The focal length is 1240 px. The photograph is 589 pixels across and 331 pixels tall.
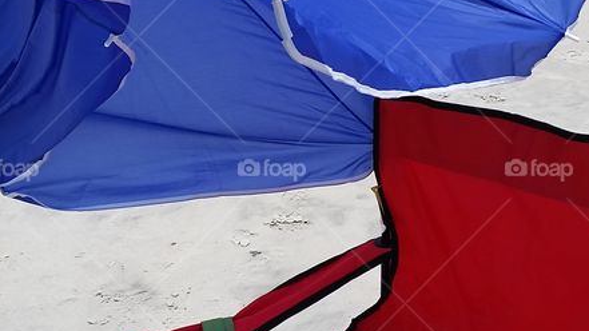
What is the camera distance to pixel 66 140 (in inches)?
109

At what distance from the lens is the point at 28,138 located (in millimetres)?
2593

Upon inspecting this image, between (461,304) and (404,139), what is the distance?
40 cm

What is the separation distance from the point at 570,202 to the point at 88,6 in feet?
3.66

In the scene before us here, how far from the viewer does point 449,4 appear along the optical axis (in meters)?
2.33

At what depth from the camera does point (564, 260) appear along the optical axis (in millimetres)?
2698

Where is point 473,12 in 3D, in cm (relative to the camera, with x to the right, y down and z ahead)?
(34, -29, 235)

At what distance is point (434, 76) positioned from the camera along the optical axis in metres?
2.18

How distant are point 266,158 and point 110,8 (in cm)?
69

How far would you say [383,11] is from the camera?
2228 millimetres

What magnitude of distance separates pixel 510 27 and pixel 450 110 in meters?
0.47

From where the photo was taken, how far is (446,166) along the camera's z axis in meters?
2.83

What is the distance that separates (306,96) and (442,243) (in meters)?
0.46

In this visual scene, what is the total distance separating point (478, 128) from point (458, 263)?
0.31 metres

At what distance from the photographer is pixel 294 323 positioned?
11.0 ft

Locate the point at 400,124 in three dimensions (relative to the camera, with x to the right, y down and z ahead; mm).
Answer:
(241, -94, 2848)

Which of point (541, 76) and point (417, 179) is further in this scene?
point (541, 76)

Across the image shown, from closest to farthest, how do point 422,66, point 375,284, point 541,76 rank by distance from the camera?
point 422,66
point 375,284
point 541,76

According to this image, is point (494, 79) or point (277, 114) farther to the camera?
point (277, 114)

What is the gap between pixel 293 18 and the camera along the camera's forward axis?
2021 mm

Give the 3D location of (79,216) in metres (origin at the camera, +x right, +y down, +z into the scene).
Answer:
(-0.67, 0.16, 3.86)

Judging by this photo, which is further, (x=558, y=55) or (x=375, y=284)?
(x=558, y=55)

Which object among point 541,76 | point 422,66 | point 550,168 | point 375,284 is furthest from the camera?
point 541,76
